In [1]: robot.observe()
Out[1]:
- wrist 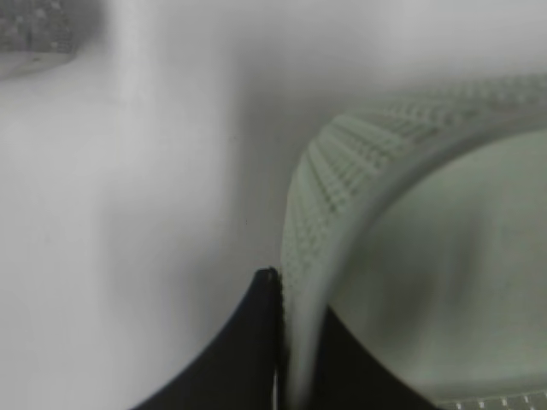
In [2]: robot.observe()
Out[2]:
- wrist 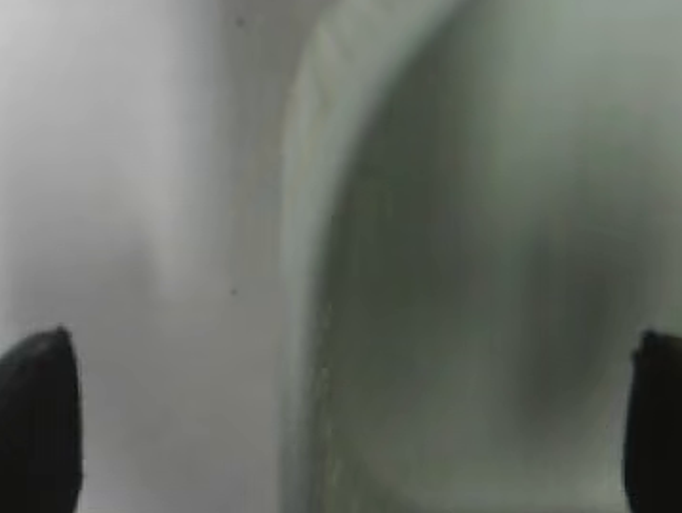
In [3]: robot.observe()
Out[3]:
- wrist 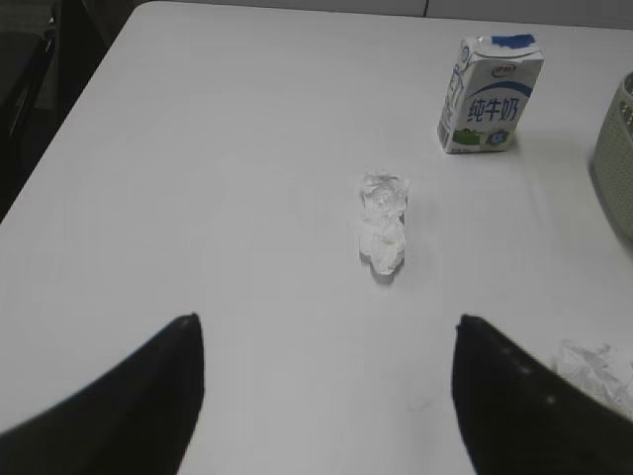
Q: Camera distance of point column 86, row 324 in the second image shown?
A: 0.172 metres
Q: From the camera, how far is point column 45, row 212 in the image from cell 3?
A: 0.423 metres
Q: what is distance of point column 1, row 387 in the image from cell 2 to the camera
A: 0.102 metres
